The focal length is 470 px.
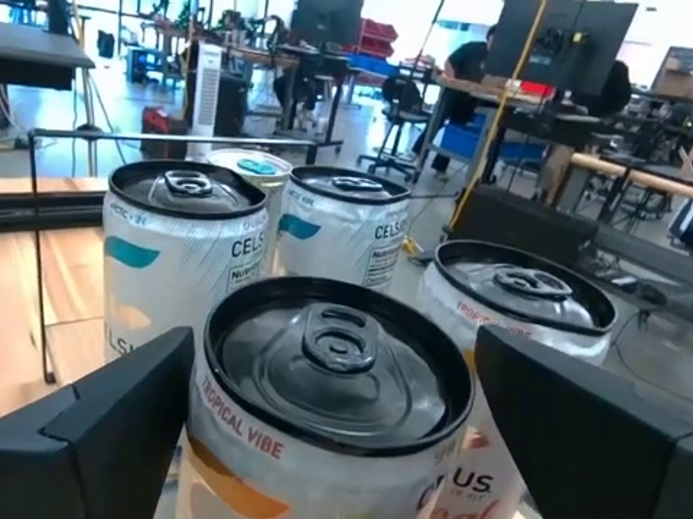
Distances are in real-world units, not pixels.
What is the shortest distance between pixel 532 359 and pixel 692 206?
3396 mm

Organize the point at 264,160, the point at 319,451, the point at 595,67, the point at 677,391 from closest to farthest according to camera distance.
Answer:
the point at 319,451 → the point at 264,160 → the point at 677,391 → the point at 595,67

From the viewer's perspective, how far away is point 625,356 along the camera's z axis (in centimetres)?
230.0

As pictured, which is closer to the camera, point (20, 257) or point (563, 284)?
point (563, 284)

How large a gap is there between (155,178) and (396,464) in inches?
5.30

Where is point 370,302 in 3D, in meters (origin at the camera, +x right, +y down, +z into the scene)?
(0.006, 0.011, 0.116)

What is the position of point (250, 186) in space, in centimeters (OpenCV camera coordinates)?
(-3.7, -2.8, 17.6)

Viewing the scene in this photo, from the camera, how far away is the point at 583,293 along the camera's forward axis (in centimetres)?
15.3

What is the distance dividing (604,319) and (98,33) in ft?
18.420

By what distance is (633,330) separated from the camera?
8.447ft

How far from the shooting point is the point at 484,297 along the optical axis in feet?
0.447

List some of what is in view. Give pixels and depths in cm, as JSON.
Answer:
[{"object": "black-topped can", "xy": [335, 378], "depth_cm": 9.0}]

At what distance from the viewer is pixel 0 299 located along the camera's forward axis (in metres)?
0.385

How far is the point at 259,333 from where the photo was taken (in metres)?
0.097

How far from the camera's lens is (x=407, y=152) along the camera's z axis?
4.852 meters

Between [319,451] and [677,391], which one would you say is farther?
[677,391]

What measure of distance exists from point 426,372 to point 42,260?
0.486 meters

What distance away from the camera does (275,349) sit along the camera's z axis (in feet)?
0.307
